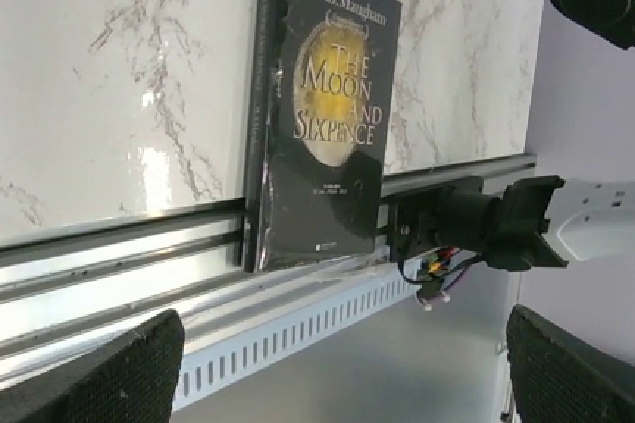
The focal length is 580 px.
To bring the tool in line with the black book at x=328, y=30, nudge it left.
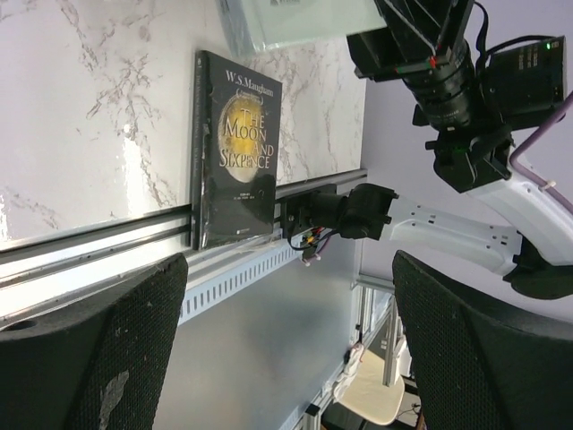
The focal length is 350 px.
To bring the tool in line with the black book at x=237, y=98, nudge it left.
